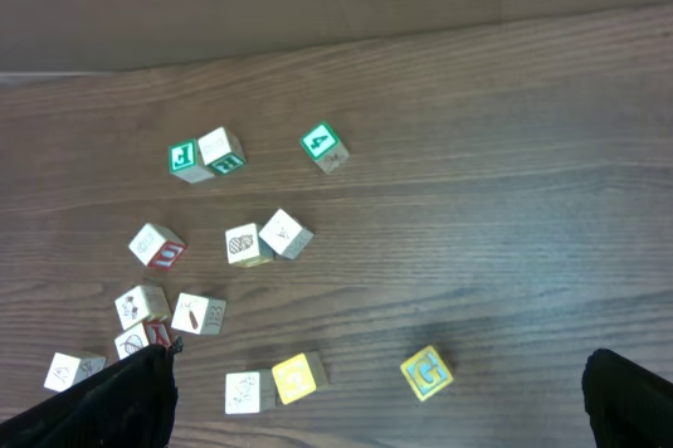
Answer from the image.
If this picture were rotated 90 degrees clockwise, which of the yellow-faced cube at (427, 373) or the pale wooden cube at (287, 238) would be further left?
the yellow-faced cube
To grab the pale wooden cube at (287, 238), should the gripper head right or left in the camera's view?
left
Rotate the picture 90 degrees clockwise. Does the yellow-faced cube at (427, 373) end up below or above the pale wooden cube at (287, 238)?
below
